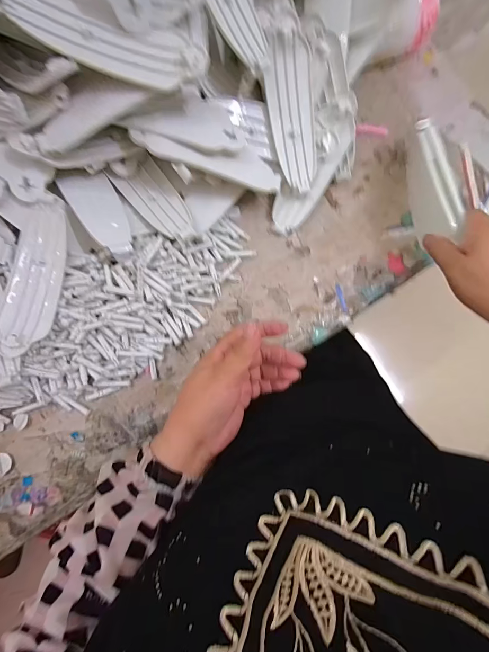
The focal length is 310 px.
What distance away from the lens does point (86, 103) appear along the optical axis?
11.89 inches

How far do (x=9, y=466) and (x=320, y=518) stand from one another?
35.3 centimetres

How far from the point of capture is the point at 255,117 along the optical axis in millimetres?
356

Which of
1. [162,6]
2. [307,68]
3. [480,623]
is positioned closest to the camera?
[480,623]

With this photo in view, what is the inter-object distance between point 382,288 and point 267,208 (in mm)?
172

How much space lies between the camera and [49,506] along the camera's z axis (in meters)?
0.339

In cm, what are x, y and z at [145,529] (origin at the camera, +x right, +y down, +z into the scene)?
(-7.3, 15.1, 22.1)

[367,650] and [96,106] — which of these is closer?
[367,650]

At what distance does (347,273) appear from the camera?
37.9cm

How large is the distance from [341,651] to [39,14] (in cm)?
45.9

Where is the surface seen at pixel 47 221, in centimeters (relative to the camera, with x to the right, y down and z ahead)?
(-20.1, -10.6, 32.6)

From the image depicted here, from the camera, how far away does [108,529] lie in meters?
0.226

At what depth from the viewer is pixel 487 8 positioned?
2.192 ft

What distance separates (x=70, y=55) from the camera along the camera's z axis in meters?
0.273

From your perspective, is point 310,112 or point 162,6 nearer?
point 162,6

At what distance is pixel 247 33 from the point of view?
0.312 m

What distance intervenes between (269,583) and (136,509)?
0.403 feet

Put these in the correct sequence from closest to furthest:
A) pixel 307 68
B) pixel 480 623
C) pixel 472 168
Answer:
pixel 480 623, pixel 307 68, pixel 472 168

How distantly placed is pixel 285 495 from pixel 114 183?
358 millimetres

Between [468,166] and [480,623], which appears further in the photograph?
[468,166]

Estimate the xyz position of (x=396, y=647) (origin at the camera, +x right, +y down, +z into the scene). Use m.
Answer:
(0.059, 0.125, 0.112)

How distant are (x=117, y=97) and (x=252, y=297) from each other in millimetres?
229

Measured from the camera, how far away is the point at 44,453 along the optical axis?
1.135 ft
